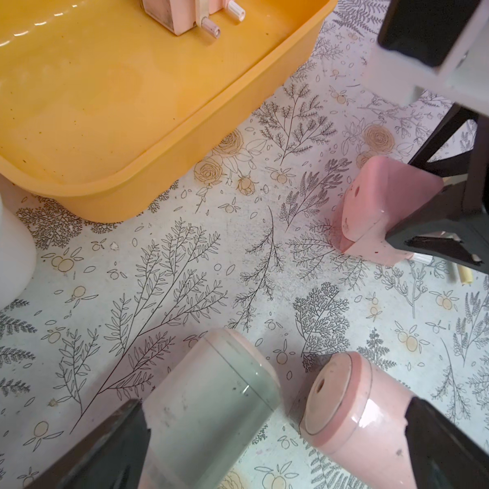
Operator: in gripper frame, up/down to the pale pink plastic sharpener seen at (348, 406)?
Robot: Down: 3.8 centimetres
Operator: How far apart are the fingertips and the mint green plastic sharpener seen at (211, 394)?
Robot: Around 4.6 centimetres
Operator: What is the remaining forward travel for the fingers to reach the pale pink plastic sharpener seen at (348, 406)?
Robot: Around 2.6 centimetres
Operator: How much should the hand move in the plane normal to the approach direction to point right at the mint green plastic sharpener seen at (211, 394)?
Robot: Left: 3.2 centimetres; down: 2.4 centimetres
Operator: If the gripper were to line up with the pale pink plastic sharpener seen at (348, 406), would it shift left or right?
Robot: Right
